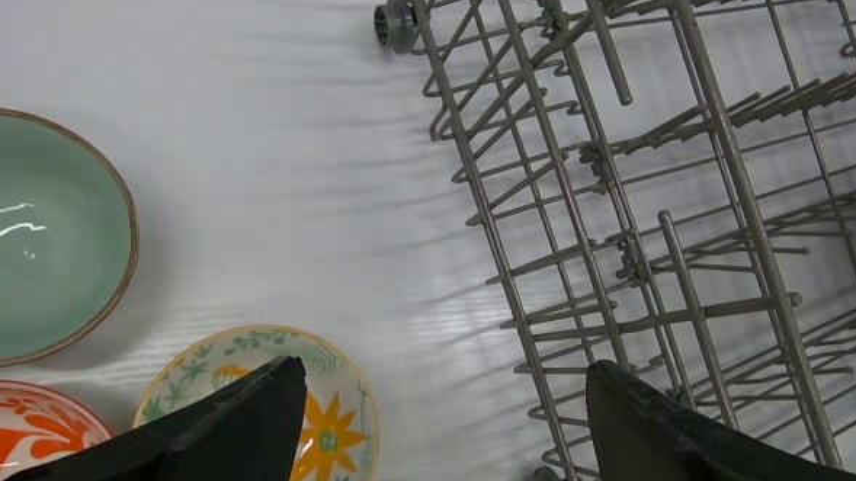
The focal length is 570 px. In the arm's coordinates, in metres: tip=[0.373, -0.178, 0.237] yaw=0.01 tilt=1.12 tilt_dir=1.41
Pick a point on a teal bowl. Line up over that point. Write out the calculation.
Teal bowl: pixel (69, 228)
Where the gripper would land: (351, 395)
Error right in the picture ≈ -0.150 m
Error up in the picture ≈ 0.088 m
Picture right, in the arm's axes = (cos(yaw), sin(yaw)) = (cos(0.01), sin(0.01)) = (1.000, 0.010)
Picture up, in the arm's axes = (-sin(yaw), cos(yaw)) = (-0.010, 1.000)
Move = error right × picture right + error up × picture up = -0.150 × (1.000, 0.010) + 0.088 × (-0.010, 1.000) = (-0.151, 0.086) m
Goal = tip + move = (0.373, -0.178) + (-0.151, 0.086) = (0.222, -0.092) m
Distance to move = √((-0.151)² + 0.086²) = 0.174 m
Lined up before the move (within 0.02 m)? 0.174 ≥ 0.02, so no
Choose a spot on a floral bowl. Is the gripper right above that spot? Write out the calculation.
Floral bowl: pixel (337, 451)
Where the gripper would land: (351, 395)
Error right in the picture ≈ -0.003 m
Error up in the picture ≈ -0.031 m
Picture right, in the arm's axes = (cos(yaw), sin(yaw)) = (cos(0.01), sin(0.01)) = (1.000, 0.010)
Picture up, in the arm's axes = (-sin(yaw), cos(yaw)) = (-0.010, 1.000)
Move = error right × picture right + error up × picture up = -0.003 × (1.000, 0.010) + (-0.031) × (-0.010, 1.000) = (-0.003, -0.031) m
Goal = tip + move = (0.373, -0.178) + (-0.003, -0.031) = (0.370, -0.209) m
Distance to move = √((-0.003)² + (-0.031)²) = 0.031 m
Lined up (within 0.02 m)? 0.031 ≥ 0.02, so no
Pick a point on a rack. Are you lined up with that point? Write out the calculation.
Rack: pixel (657, 178)
Where the gripper would land: (351, 395)
Error right in the picture ≈ 0.229 m
Error up in the picture ≈ 0.168 m
Picture right, in the arm's axes = (cos(yaw), sin(yaw)) = (cos(0.01), sin(0.01)) = (1.000, 0.010)
Picture up, in the arm's axes = (-sin(yaw), cos(yaw)) = (-0.010, 1.000)
Move = error right × picture right + error up × picture up = 0.229 × (1.000, 0.010) + 0.168 × (-0.010, 1.000) = (0.227, 0.170) m
Goal = tip + move = (0.373, -0.178) + (0.227, 0.170) = (0.600, -0.008) m
Distance to move = √(0.227² + 0.170²) = 0.284 m
Lined up (within 0.02 m)? 0.284 ≥ 0.02, so no
